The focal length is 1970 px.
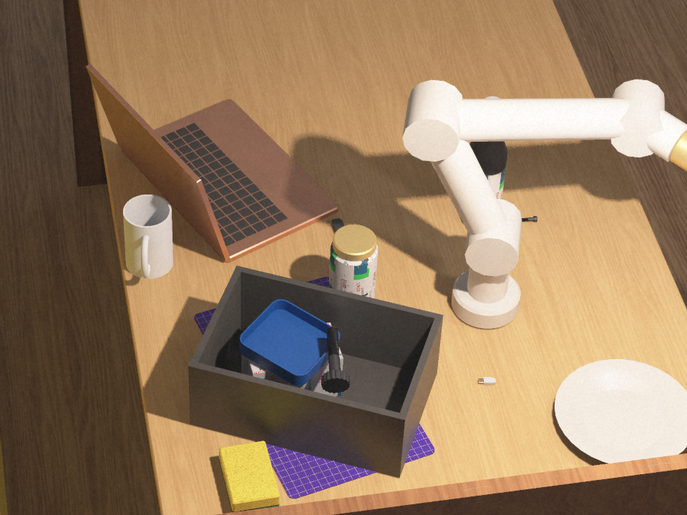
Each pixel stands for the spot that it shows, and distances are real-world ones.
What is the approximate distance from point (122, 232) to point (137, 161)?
0.133 metres

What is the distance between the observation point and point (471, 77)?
327.4 cm

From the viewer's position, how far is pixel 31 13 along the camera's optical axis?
4.615m

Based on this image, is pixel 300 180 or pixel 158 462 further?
pixel 300 180

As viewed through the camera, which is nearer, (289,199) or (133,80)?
(289,199)

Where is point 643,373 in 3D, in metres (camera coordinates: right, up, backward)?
(0.425, -0.165, -2.797)

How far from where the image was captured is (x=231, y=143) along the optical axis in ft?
10.227

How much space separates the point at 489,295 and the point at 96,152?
1514 mm

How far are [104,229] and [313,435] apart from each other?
5.097ft

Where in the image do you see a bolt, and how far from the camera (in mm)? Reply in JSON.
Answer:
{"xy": [335, 373], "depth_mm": 2634}

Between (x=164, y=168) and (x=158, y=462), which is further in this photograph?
(x=164, y=168)

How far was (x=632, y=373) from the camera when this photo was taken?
9.180 ft

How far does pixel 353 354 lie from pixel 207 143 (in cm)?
49.5

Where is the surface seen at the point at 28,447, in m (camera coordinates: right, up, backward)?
(-0.588, -0.355, -3.690)

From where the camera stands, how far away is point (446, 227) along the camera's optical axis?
3.017 m

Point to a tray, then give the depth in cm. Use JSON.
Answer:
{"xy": [287, 342], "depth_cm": 271.2}

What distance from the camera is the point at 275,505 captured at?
2617 mm

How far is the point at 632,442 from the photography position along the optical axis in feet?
8.925

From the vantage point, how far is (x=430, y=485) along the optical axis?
2.659 m
